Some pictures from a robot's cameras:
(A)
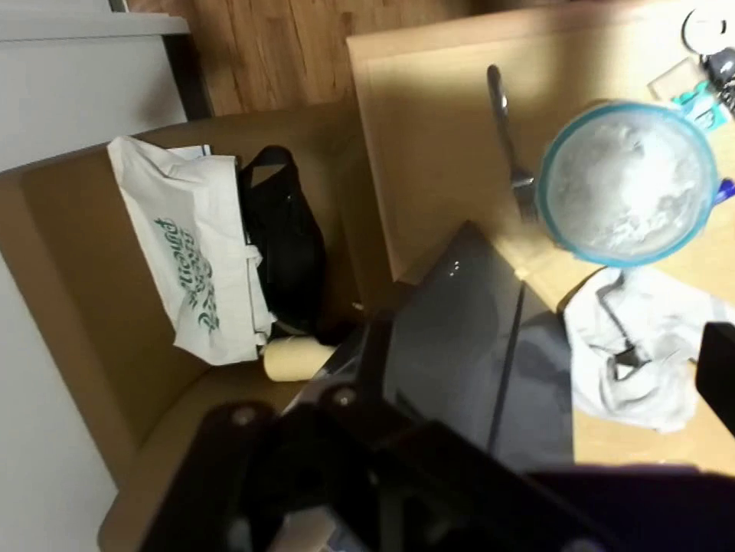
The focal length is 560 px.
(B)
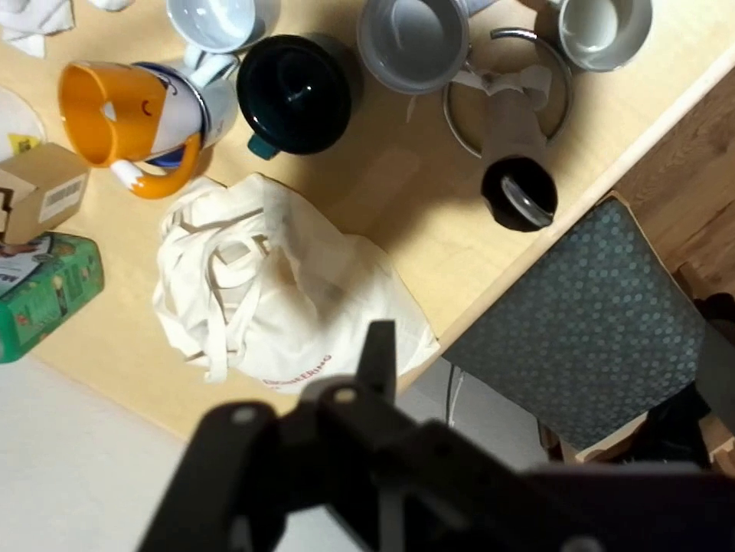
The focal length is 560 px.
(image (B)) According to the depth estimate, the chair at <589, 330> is 103 cm from the camera.
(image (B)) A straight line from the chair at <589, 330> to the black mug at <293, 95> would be 70 cm long.
